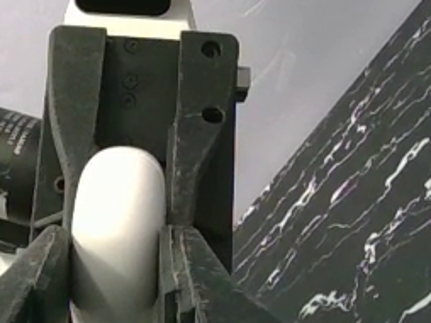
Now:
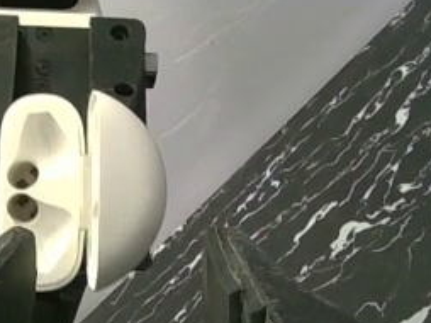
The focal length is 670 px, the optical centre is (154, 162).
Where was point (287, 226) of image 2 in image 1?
[377, 171]
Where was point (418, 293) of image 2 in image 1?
out of view
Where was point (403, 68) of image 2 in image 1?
out of view
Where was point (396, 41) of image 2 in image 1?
out of view
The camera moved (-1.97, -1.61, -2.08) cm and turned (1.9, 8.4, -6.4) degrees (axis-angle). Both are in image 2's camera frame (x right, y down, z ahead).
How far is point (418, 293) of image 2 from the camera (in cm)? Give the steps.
Match in image 1: out of view, so can't triangulate
Depth by eye: about 45.4 cm
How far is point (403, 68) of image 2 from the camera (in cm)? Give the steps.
Match in image 1: out of view, so can't triangulate
Depth by eye: about 67.8 cm
